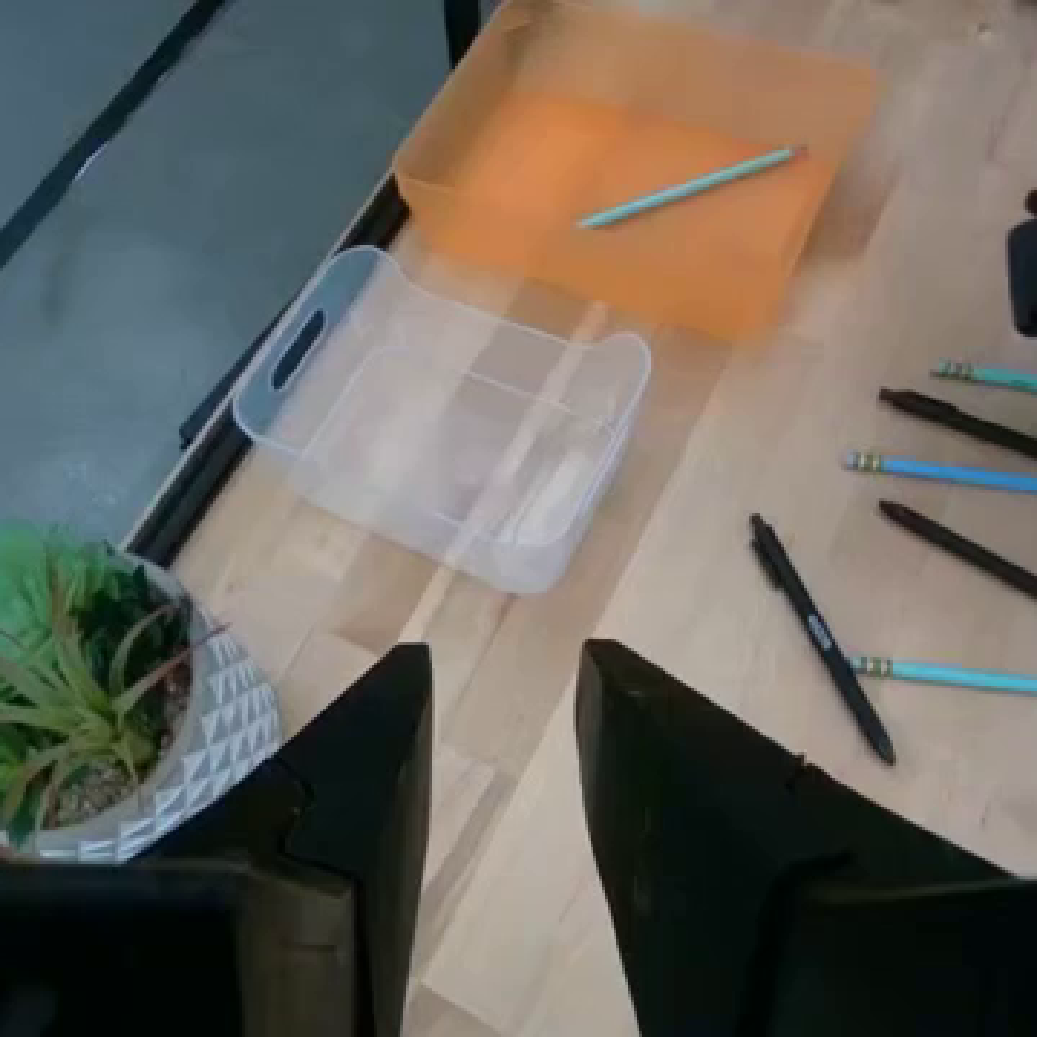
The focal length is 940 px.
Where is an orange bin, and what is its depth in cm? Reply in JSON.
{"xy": [603, 102], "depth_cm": 67.8}
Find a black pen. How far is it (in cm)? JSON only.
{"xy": [764, 542], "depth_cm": 50.5}
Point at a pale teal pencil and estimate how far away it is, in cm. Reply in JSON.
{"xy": [880, 666], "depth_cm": 47.1}
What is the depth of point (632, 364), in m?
0.57
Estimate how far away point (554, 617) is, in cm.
51.0
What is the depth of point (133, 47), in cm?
211.7
